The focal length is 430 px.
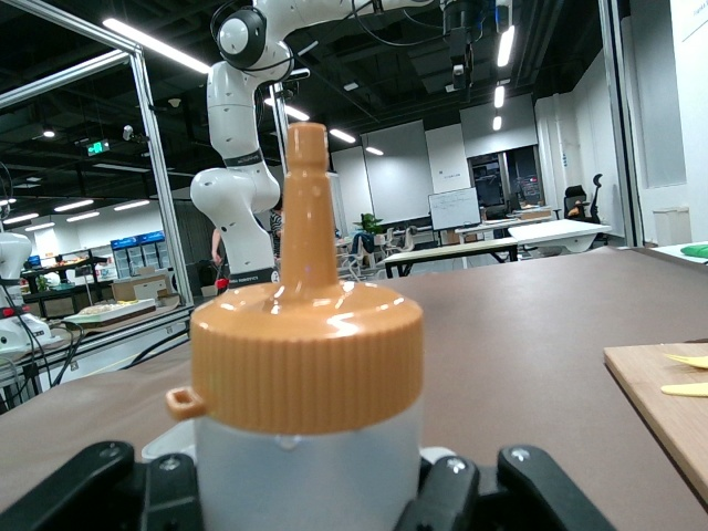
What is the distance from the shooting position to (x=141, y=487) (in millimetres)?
101

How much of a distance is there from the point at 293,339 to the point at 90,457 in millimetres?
58

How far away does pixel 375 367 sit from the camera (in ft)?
0.285

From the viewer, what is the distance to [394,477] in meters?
0.095

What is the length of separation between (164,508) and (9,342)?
5.458 feet

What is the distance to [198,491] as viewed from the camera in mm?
101

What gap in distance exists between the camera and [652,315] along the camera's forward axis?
64.3 cm

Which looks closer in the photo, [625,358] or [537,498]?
[537,498]

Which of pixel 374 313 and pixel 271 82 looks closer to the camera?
pixel 374 313

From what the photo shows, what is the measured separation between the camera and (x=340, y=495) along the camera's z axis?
0.087m

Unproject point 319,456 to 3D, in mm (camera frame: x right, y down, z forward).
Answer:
(-8, 38, 86)

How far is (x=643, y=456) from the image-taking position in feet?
1.050

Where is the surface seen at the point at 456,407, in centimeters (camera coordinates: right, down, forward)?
(10.6, 14.9, 45.3)

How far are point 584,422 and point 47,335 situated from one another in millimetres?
1652

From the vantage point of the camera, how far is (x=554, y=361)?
534mm

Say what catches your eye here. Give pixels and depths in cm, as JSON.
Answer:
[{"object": "bottle", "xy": [308, 365], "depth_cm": 8.3}]

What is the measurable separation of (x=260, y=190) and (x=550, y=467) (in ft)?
3.325

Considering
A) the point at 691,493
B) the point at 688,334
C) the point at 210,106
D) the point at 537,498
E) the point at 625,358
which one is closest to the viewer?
the point at 537,498
